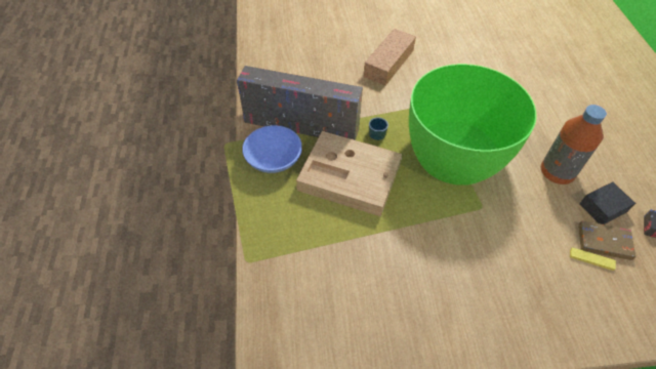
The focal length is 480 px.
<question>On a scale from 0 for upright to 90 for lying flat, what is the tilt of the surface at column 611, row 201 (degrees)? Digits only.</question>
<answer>90</answer>
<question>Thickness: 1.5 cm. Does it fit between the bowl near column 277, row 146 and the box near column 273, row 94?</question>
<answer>yes</answer>
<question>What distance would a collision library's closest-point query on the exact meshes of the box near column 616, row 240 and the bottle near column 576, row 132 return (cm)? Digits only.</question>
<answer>8.2</answer>
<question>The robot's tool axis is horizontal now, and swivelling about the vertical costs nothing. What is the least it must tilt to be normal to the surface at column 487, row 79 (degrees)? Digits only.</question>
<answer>3</answer>
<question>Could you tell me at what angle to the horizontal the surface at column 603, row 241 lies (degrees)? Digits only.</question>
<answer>0</answer>
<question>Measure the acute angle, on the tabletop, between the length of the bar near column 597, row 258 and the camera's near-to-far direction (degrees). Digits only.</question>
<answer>70</answer>
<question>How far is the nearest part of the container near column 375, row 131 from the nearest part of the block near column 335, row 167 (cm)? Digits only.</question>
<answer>3.8</answer>
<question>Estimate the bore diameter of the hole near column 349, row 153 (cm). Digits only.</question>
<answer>1.8</answer>
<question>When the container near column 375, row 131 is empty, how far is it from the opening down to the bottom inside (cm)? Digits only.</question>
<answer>2.1</answer>
